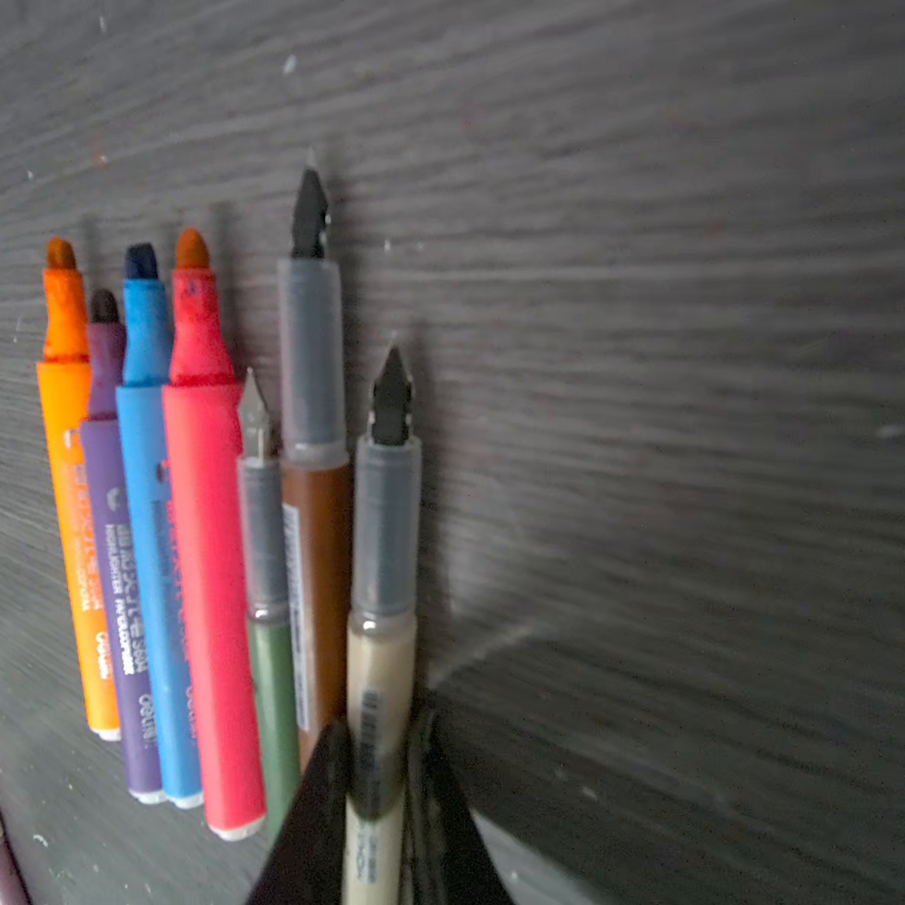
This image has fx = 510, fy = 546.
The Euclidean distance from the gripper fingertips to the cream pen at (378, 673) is 1.9 centimetres.
